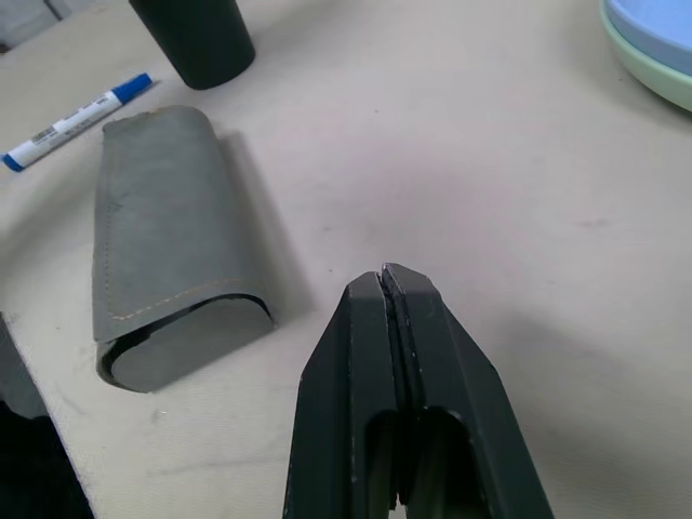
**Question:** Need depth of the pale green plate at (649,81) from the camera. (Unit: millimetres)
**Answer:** 160 mm.

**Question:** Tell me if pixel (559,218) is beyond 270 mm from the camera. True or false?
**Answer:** False.

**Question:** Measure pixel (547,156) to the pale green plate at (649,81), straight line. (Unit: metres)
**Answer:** 0.044 m.

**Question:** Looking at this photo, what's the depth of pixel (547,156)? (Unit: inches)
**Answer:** 6.7 in.

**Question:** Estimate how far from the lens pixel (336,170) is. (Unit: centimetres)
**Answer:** 20.9 cm.

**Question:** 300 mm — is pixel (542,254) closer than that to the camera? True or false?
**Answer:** True.

